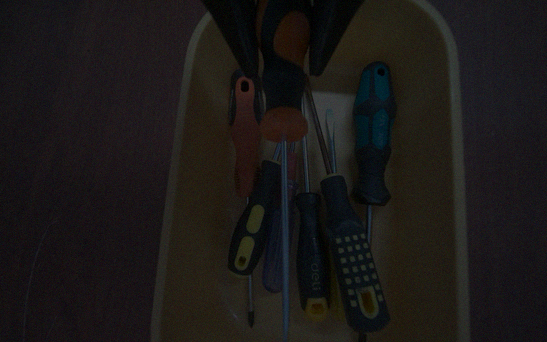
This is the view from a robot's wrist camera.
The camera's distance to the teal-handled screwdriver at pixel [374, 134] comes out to 5.6 inches.
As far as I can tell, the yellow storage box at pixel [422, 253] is 4.8 inches from the camera.
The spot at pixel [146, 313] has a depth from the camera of 6.9 inches.
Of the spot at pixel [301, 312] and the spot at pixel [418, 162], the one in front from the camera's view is the spot at pixel [418, 162].
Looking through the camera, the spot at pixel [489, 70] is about 6.8 inches away.
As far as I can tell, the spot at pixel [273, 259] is 5.9 inches from the camera.
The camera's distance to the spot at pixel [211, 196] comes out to 6.1 inches.
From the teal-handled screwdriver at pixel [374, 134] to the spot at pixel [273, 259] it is 4.7 inches.
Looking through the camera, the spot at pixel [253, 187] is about 6.2 inches away.
